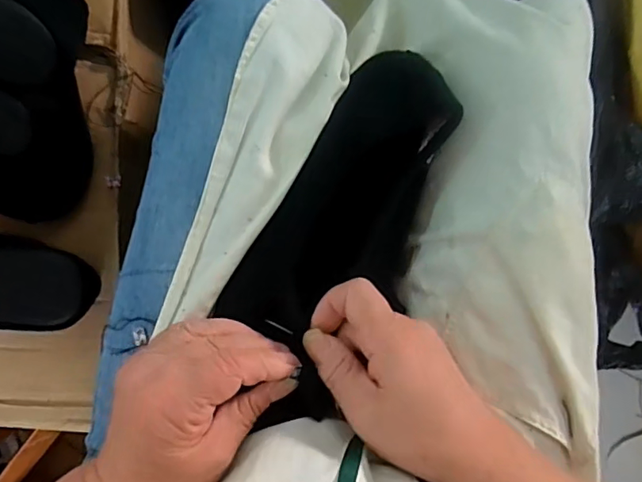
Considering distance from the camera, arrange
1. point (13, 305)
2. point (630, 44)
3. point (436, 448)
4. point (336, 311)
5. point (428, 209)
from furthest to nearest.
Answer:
1. point (630, 44)
2. point (13, 305)
3. point (428, 209)
4. point (336, 311)
5. point (436, 448)

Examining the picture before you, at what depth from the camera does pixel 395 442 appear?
280 millimetres

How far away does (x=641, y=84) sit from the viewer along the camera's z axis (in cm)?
50.2

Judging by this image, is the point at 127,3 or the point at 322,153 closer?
the point at 322,153

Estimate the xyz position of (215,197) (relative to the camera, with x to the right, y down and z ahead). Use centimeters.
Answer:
(-6.6, -2.8, 33.6)

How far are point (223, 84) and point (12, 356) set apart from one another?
36.0 centimetres

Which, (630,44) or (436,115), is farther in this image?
(630,44)

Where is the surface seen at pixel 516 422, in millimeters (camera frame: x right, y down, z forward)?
(127, 119, 348)

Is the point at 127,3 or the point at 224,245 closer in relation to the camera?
the point at 224,245

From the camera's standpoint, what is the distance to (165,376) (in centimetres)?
27.4

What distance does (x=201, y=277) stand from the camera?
0.337 m

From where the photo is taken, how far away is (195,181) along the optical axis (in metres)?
0.338

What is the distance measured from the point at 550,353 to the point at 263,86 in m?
0.250

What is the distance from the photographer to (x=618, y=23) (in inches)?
18.37

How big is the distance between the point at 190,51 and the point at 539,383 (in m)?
0.310

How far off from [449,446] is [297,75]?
0.776 feet

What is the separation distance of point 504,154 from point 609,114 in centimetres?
22.2

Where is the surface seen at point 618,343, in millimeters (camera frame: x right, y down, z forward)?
(330, 114, 591)

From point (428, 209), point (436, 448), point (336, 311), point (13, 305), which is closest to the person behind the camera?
point (436, 448)

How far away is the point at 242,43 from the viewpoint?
0.328 metres

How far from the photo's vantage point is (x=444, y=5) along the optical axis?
1.212 feet

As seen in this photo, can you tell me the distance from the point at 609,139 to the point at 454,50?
0.234m

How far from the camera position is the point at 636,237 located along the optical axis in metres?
0.523
